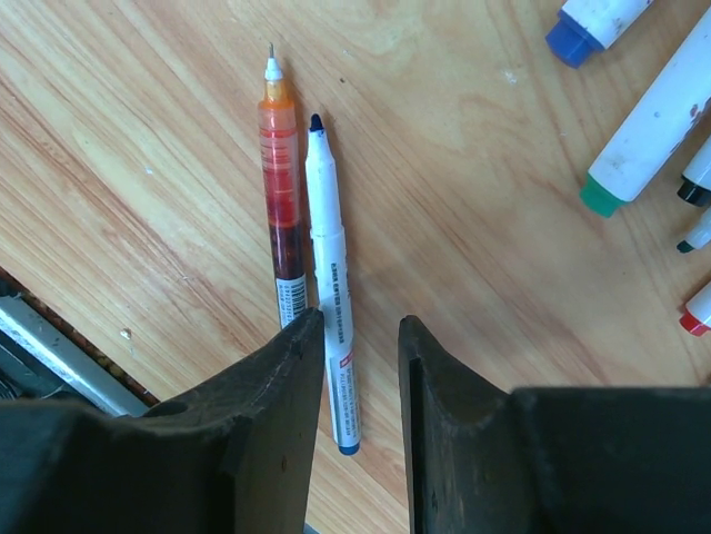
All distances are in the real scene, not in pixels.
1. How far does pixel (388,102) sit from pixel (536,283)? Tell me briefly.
The 3D distance between pixel (536,283) and pixel (388,102) comes to 6.8 cm.
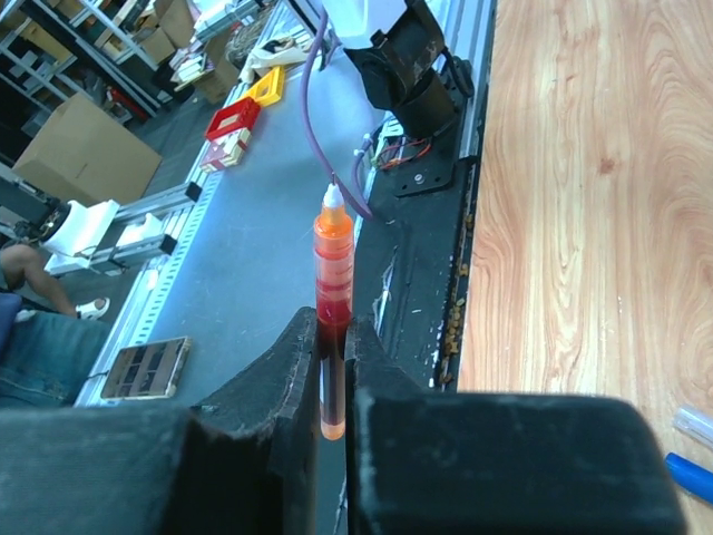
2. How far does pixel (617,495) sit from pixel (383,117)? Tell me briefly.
The 3D distance between pixel (383,117) and pixel (617,495) comes to 64.2 cm.
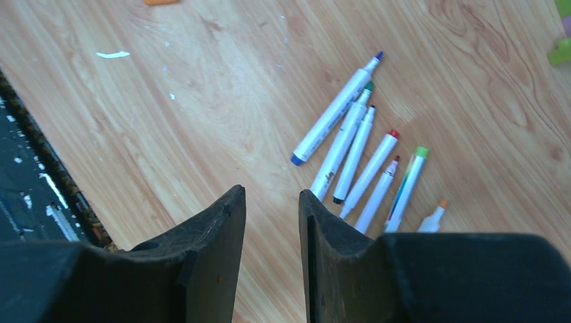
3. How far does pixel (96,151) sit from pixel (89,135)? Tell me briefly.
The 3D distance between pixel (89,135) and pixel (96,151) comes to 1.6 cm.
